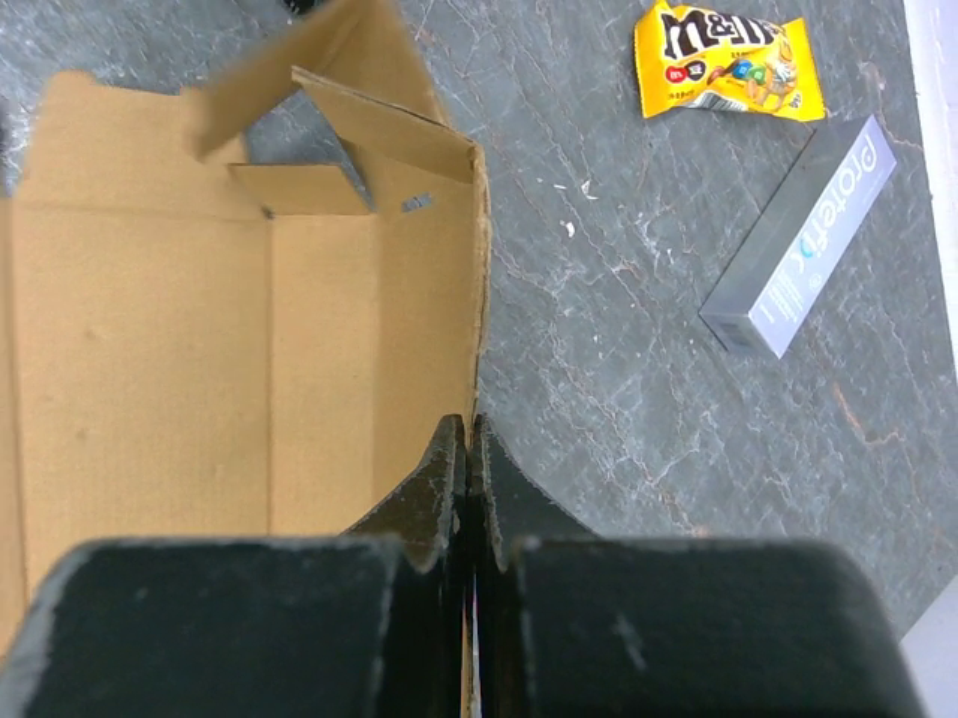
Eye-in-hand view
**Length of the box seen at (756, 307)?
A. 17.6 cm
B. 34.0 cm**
A

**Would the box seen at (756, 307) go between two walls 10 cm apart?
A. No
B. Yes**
B

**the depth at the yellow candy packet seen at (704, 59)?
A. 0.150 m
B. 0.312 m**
B

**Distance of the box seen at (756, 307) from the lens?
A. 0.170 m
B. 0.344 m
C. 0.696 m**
B

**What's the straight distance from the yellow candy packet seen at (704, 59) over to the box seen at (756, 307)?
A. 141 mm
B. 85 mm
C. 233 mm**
A

